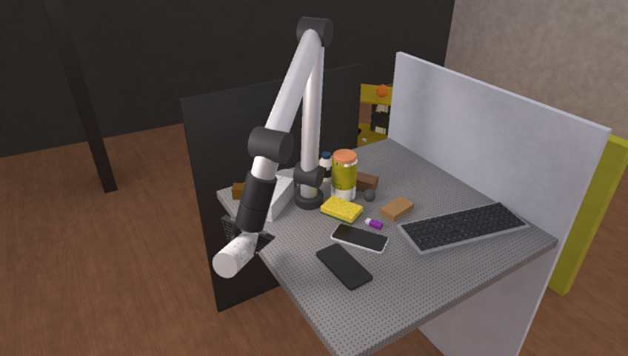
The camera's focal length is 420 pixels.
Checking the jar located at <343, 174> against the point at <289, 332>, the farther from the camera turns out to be the point at <289, 332>.
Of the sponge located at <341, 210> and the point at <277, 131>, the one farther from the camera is the sponge located at <341, 210>.
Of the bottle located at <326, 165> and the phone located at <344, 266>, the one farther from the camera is the bottle.
